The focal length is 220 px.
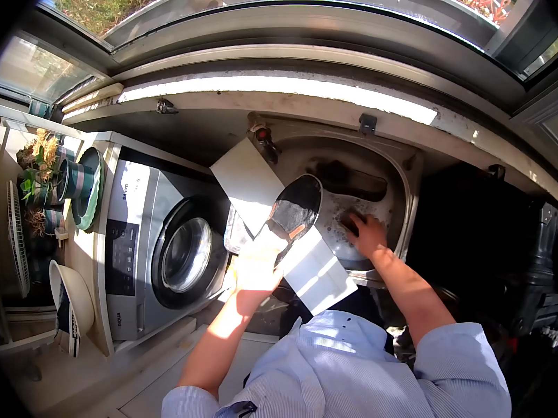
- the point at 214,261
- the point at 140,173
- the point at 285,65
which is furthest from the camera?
the point at 214,261

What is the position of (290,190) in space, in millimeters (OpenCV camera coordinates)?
(27, -43, 494)

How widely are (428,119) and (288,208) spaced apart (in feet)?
1.133

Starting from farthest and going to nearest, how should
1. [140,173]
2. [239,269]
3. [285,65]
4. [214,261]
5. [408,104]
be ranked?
[214,261] > [140,173] > [239,269] > [285,65] > [408,104]

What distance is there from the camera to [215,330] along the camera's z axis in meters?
0.330

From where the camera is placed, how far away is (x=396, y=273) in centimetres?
39.5

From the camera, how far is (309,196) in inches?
19.38

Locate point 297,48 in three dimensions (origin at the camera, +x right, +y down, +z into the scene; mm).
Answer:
(21, -212, 224)

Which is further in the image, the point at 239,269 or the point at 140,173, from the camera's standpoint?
the point at 140,173

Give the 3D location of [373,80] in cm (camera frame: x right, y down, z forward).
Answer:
(11.5, -16.2, 21.5)

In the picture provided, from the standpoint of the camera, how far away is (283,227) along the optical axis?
1.548ft

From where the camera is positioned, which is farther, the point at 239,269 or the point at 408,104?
the point at 239,269

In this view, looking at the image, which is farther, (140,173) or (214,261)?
(214,261)

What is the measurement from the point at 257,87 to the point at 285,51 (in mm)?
64

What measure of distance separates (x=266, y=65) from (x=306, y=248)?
41.1 centimetres

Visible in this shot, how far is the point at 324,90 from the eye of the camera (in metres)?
0.229

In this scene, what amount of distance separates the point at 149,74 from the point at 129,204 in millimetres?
347

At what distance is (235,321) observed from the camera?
34.2 cm

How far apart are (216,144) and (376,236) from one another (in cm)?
67.0

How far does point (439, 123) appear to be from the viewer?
19.7 centimetres

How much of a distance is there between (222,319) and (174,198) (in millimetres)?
443

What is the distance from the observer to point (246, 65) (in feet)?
0.828

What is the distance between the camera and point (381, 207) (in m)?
0.589
